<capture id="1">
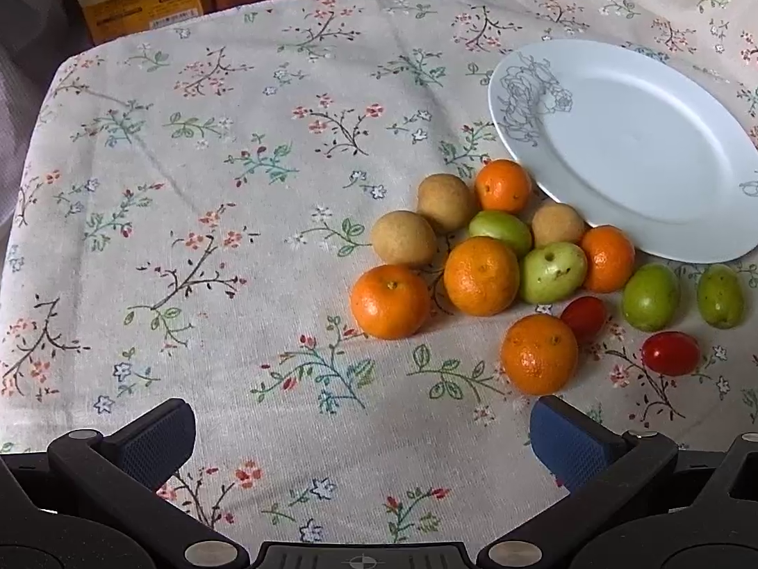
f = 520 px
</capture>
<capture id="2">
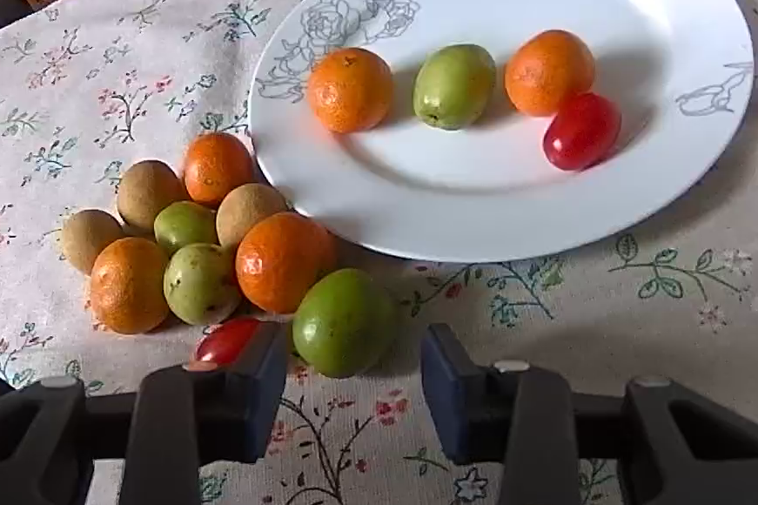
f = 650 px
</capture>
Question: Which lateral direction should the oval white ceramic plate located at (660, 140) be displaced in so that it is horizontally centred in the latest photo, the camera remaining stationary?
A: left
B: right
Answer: A

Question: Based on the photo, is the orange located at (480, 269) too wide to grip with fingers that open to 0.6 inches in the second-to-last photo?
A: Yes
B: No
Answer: A

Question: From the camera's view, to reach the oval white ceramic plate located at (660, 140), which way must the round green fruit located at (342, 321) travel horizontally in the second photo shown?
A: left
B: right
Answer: B

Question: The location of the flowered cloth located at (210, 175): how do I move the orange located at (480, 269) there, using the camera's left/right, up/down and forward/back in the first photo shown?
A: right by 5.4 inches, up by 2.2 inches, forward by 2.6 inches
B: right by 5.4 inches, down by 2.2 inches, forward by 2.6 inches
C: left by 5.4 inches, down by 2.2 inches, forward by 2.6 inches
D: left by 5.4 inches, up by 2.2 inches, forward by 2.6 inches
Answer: D

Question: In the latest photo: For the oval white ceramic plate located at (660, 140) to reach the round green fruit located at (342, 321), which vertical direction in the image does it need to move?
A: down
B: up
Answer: A

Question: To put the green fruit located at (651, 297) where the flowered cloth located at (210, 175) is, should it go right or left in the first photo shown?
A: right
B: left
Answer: B

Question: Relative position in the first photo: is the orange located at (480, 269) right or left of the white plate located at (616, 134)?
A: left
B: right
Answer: A

